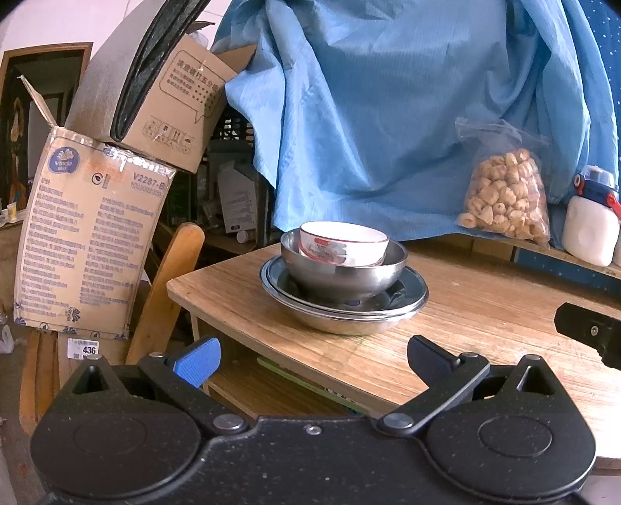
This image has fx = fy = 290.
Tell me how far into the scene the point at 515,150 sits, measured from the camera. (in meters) 0.360 meters
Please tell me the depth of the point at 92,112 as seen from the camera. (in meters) 0.276 meters
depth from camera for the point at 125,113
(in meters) 0.238 meters
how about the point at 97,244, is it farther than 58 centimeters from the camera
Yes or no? no
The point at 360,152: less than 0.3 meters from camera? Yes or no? no
